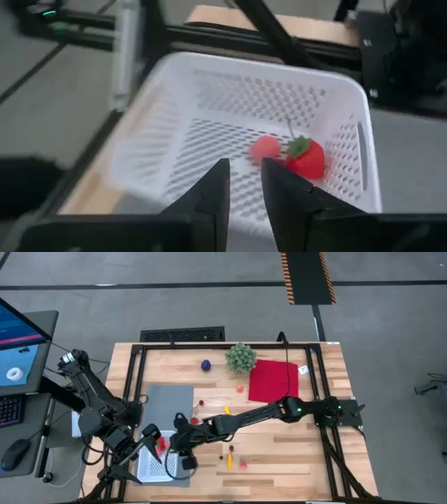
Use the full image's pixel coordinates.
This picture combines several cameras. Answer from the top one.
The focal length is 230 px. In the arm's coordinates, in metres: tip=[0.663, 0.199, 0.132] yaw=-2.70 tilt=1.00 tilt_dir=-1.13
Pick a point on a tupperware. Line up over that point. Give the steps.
Tupperware: pixel (209, 105)
Spot straight below the gripper: (235, 229)
Error right in the image ≈ -0.029 m
Error up in the image ≈ 0.137 m
Image right, in the arm's axes = (cos(yaw), sin(yaw)) = (cos(-2.70), sin(-2.70)) = (-0.904, -0.427)
Image up, in the arm's axes = (-sin(yaw), cos(yaw)) = (0.427, -0.904)
Move = error right × image right + error up × image up = -0.029 × (-0.904, -0.427) + 0.137 × (0.427, -0.904) = (0.085, -0.111) m
Target = tip + move = (0.663, 0.199) + (0.085, -0.111) = (0.748, 0.088) m
Length of the move = √(0.085² + (-0.111)²) = 0.140 m
Lined up before the move (within 0.02 m)? 0.140 ≥ 0.02, so no
